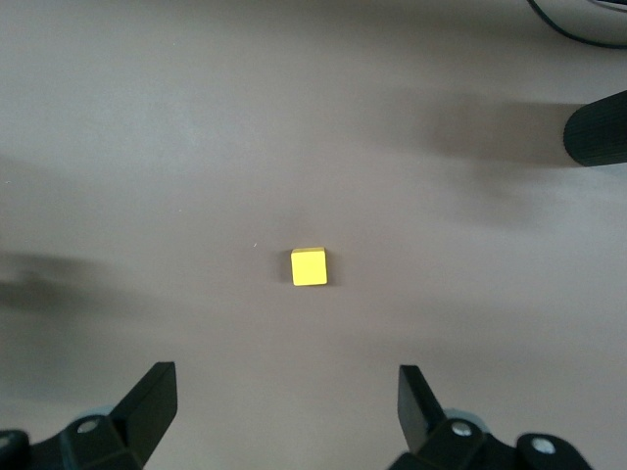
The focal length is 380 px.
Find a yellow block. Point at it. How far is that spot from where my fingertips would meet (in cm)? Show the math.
Where the fingertips would meet: pixel (291, 374), depth ≈ 16.4 cm
Yellow block: pixel (309, 267), depth ≈ 56.0 cm
Forward = object depth − fingertip depth = 56.0 − 16.4 = 39.6 cm
Right of the fingertips ≈ 0.1 cm
Down from the fingertips ≈ -1.4 cm
Straight-line distance = √(forward² + right² + down²) = √(39.6² + 0.1² + (-1.4)²) = 39.6 cm
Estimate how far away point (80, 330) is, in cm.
62.4
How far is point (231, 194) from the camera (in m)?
0.598
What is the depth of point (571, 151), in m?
0.574
